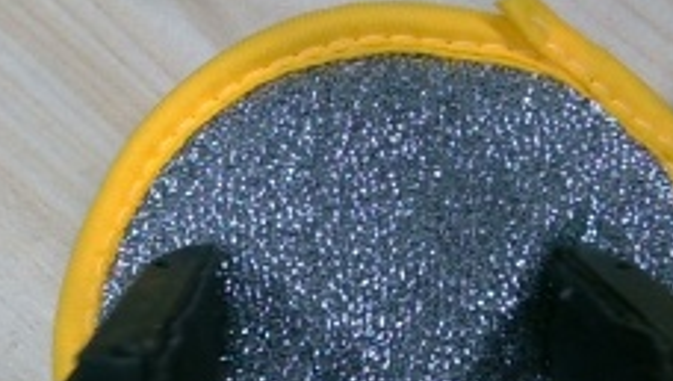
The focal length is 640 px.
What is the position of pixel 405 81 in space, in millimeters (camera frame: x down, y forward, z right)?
(-16, 98, 10)

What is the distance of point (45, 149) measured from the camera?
0.13 metres

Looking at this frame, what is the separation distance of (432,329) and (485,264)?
0.01 m

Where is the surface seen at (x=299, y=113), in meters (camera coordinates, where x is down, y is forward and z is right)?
(-0.011, 0.097, -0.005)

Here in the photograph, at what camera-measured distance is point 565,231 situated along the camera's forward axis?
0.306 ft

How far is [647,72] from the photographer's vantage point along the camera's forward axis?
0.14 meters

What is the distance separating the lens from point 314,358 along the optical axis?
9.0 centimetres

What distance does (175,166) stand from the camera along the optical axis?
0.10 meters

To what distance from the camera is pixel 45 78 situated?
0.14 meters

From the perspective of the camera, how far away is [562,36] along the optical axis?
10.2 centimetres

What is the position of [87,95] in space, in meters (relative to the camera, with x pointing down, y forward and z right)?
(-0.020, 0.136, -0.052)

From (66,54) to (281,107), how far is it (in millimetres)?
66

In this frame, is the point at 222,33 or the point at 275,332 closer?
the point at 275,332

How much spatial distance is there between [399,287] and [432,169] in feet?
0.06

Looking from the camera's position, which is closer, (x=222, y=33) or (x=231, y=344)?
(x=231, y=344)

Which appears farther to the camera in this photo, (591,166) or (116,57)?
(116,57)

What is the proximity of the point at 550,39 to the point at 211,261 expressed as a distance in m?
0.06

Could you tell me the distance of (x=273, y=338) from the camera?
0.09 metres

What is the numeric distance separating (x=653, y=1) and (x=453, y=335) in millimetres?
96

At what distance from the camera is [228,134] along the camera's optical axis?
9.7cm

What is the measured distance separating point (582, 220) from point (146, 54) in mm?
94
